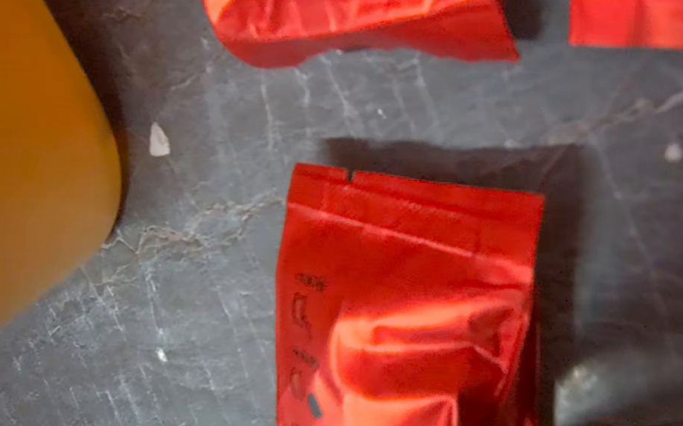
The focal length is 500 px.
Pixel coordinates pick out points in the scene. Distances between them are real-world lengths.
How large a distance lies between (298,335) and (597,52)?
7.3 cm

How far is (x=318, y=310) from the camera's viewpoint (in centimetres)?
9.9

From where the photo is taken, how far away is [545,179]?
0.263 ft

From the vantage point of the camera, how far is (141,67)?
0.15 m

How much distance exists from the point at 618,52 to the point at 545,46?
0.039ft

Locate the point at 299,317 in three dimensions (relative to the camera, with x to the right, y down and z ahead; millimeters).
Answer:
(-7, 19, 104)

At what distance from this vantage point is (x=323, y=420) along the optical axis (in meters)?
0.10

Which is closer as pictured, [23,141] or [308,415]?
[308,415]

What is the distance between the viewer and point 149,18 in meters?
0.14

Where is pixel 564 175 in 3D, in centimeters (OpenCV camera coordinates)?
(3.7, -0.6, 7.8)

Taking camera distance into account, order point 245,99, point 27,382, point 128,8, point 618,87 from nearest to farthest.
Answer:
point 618,87 < point 245,99 < point 128,8 < point 27,382

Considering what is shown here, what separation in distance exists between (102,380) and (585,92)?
0.622 ft

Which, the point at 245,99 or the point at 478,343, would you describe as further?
the point at 245,99

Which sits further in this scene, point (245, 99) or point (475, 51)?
point (245, 99)

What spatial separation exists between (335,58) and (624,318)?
0.07 meters

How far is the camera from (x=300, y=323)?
0.338 feet

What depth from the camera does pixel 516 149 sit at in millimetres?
83

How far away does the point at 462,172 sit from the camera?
9.1 centimetres

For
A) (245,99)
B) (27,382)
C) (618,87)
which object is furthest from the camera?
(27,382)

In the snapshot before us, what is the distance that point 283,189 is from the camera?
0.401ft

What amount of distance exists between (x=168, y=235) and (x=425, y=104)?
91 millimetres

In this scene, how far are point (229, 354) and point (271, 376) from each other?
0.02 meters

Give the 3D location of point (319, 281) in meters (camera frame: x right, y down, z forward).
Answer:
(-0.003, 0.012, 0.100)
